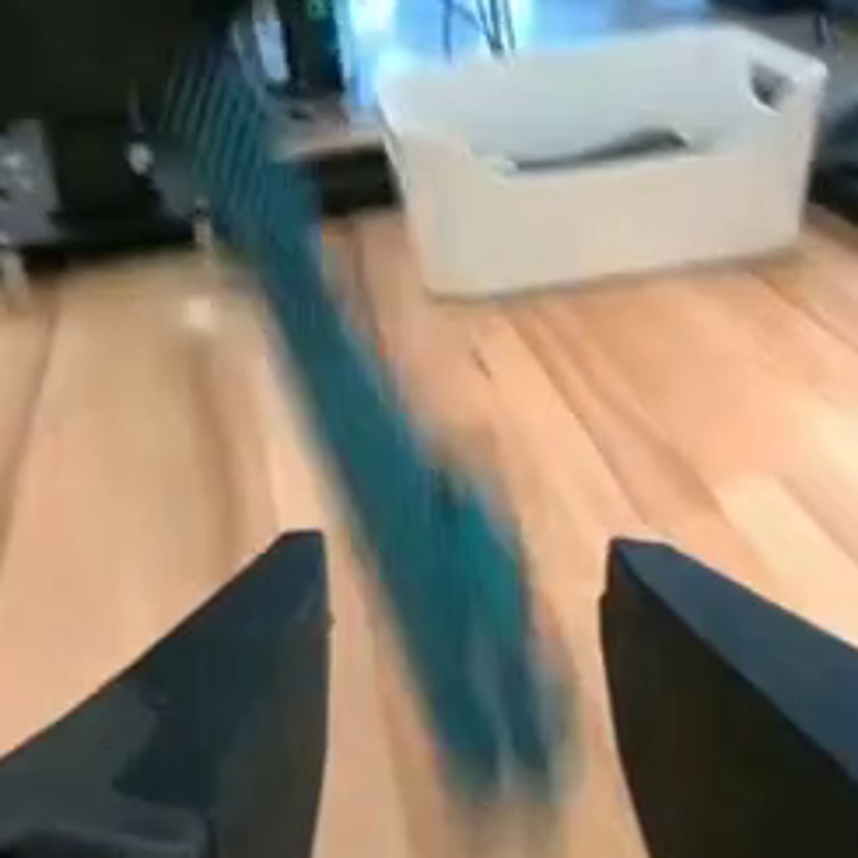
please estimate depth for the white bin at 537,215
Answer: 500 millimetres
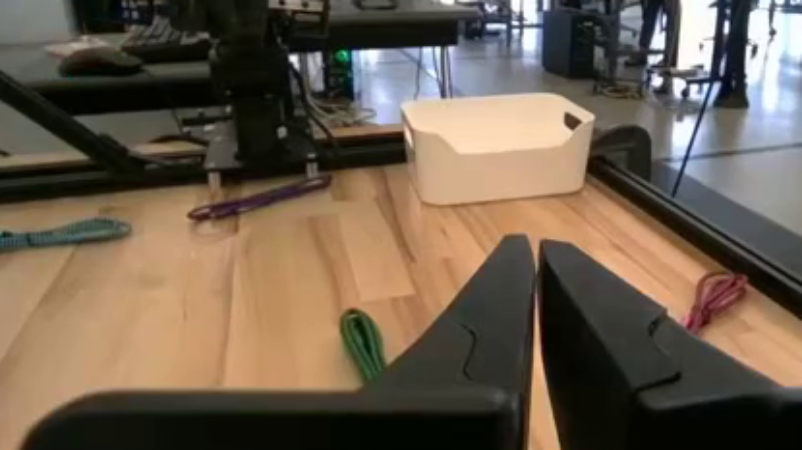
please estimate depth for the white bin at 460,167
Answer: 630 millimetres
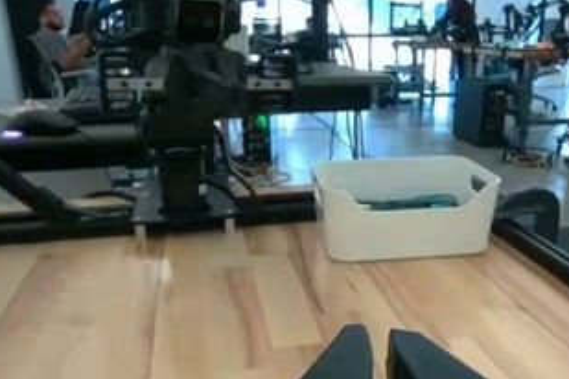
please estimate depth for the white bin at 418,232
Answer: 635 millimetres
